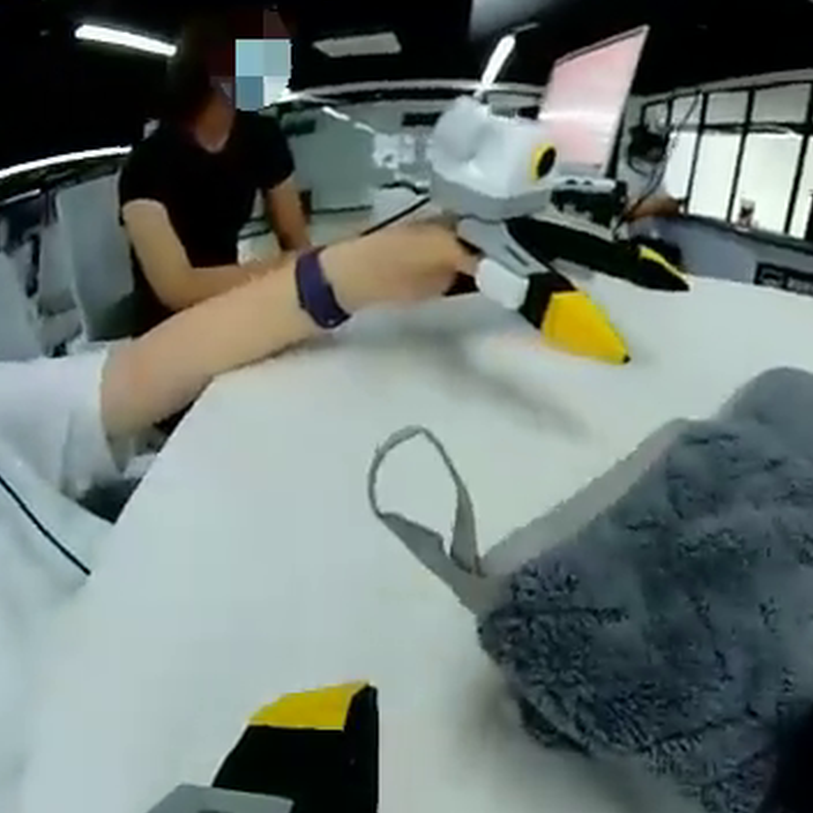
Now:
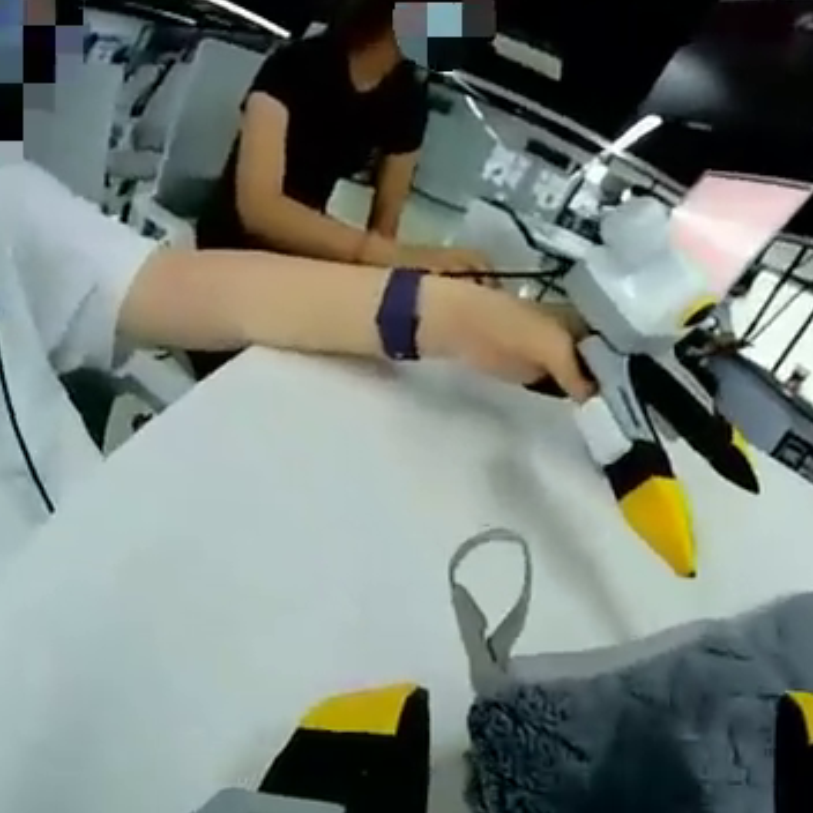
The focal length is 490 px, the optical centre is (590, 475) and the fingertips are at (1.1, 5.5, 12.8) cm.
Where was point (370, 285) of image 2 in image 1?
[284, 280]
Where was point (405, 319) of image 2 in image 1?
[322, 291]
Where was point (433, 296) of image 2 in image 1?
[333, 261]
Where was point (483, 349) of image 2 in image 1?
[392, 283]
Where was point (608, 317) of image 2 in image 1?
[470, 200]
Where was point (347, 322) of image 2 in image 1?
[279, 318]
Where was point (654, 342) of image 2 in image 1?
[521, 202]
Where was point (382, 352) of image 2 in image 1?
[316, 327]
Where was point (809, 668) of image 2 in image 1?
[805, 434]
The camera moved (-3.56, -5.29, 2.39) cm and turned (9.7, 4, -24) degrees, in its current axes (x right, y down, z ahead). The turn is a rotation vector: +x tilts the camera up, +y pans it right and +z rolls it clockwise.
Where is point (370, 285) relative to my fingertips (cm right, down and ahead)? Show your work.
Same point in image 1: (284, 280)
Lens distortion: too large to triangulate
Estimated depth ≈ 26.2 cm
Right of the camera ≈ -13.5 cm
Down from the camera ≈ -11.7 cm
Offset = (right, down, depth) − fingertips = (-13.5, -11.7, 26.2) − (1.1, 5.5, 12.8) = (-14.6, -17.2, 13.4) cm
If I closed now, would that point be between the fingertips? no
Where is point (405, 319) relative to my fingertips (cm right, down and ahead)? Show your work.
Same point in image 1: (322, 291)
Lens distortion: too large to triangulate
Estimated depth ≈ 27.0 cm
Right of the camera ≈ -11.2 cm
Down from the camera ≈ -9.4 cm
Offset = (right, down, depth) − fingertips = (-11.2, -9.4, 27.0) − (1.1, 5.5, 12.8) = (-12.3, -14.9, 14.2) cm
If I closed now, would that point be between the fingertips? no
